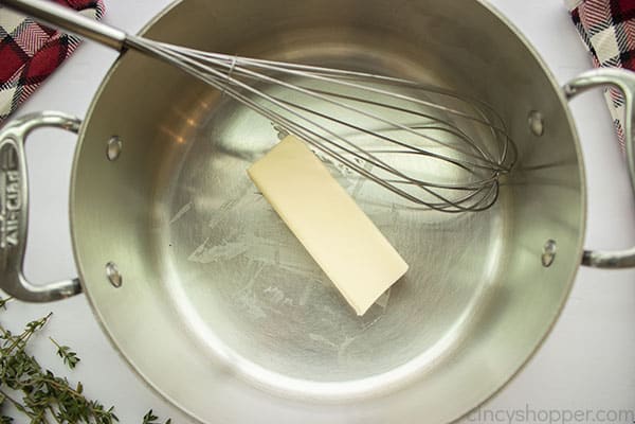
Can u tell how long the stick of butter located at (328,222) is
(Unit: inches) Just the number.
4.7
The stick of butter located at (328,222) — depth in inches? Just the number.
23.4
